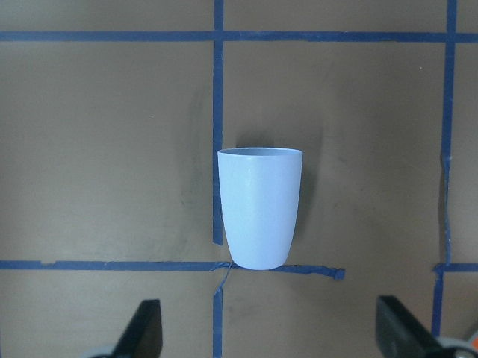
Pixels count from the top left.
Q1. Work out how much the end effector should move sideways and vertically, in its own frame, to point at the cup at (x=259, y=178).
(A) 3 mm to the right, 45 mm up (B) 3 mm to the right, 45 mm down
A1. (A) 3 mm to the right, 45 mm up

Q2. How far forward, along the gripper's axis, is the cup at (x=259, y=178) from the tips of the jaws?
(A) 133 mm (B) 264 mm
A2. (A) 133 mm

